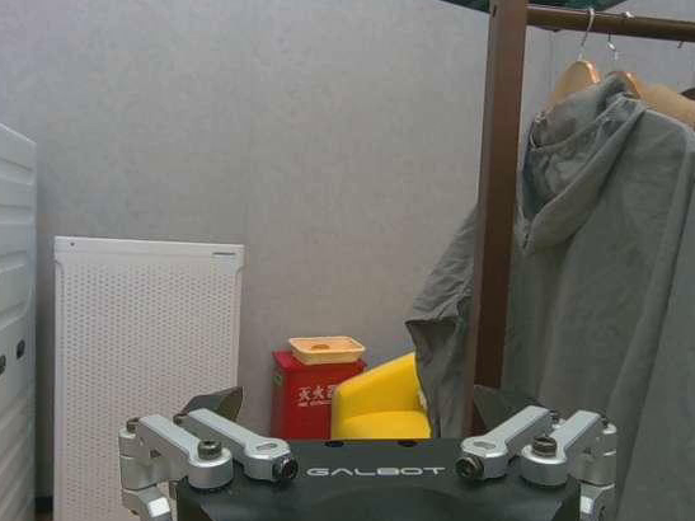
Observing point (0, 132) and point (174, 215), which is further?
point (174, 215)

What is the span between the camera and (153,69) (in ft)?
6.165

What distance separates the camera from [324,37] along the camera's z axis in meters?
2.130

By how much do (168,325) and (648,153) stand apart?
4.699 ft

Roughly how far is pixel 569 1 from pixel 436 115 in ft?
9.422

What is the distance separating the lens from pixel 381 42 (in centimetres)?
223.3

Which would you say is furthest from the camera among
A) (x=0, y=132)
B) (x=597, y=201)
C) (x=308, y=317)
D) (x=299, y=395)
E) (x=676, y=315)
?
(x=308, y=317)

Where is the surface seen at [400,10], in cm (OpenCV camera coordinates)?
(23.4, -110.1, 225.7)

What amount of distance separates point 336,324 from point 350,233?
16.29 inches

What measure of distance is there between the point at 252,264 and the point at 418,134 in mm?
973

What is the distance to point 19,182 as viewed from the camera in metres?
1.450

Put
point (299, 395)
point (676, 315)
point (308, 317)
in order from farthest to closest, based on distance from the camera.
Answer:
point (308, 317)
point (299, 395)
point (676, 315)

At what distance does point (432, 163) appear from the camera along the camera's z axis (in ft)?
7.813

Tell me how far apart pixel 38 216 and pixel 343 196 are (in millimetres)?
1185

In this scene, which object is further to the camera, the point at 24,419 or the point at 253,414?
the point at 253,414

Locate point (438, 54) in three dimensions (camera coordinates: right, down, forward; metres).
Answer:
(0.419, -0.947, 2.349)

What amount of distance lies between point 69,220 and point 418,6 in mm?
1724

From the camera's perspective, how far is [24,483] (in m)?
1.570

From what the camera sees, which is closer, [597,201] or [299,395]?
[597,201]

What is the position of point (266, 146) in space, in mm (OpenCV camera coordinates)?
(-334, -464, 2068)

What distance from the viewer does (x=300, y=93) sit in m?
2.108

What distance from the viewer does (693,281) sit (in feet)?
1.333

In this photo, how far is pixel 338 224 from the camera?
2217 mm
